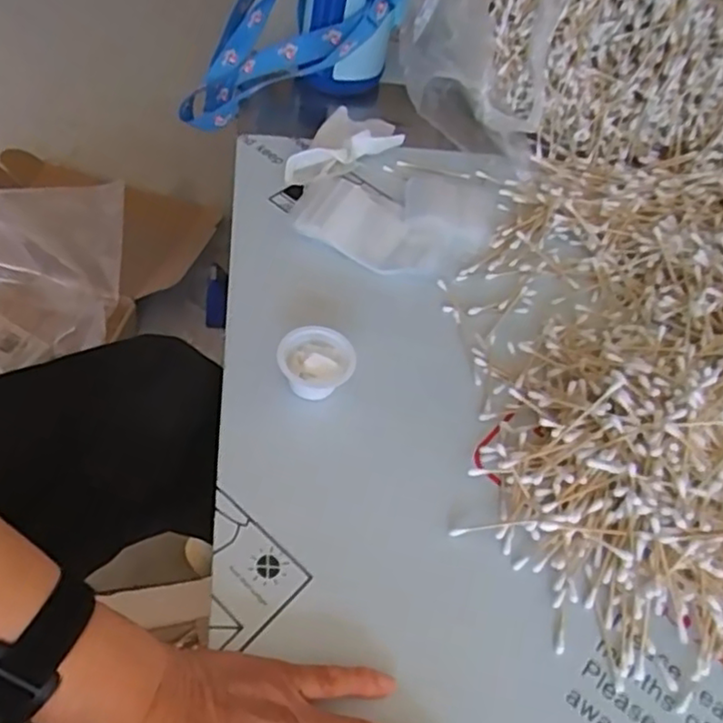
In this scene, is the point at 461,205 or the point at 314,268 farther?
the point at 461,205

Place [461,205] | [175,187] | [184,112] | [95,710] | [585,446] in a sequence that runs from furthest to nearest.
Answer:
[175,187] > [184,112] > [461,205] > [585,446] > [95,710]

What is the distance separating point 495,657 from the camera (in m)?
0.401

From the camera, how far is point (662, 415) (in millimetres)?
447

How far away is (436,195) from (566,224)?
0.391 feet

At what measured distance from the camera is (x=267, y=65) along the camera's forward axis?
0.695 meters

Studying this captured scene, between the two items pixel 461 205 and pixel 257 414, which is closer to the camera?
pixel 257 414

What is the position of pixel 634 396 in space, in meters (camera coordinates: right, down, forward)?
(0.181, 0.023, 0.457)

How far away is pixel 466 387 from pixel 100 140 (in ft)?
3.561

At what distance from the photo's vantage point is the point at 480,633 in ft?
1.339

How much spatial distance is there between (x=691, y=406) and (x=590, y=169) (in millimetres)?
316

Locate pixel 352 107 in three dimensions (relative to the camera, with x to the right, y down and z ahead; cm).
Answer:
(-1.1, -26.7, 69.5)

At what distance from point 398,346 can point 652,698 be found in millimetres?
273

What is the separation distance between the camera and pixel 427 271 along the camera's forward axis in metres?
0.557

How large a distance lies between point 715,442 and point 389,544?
226 mm

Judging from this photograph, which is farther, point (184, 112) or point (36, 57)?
point (36, 57)

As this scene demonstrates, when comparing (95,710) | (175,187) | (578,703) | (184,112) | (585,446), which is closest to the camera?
(95,710)

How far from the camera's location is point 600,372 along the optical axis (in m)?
0.494

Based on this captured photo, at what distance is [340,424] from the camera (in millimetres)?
476

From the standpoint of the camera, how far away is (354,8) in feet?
2.133

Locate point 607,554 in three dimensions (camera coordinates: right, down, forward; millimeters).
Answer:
(152, 120, 424)

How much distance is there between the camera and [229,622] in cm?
37.2

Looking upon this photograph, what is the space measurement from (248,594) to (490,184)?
440 mm
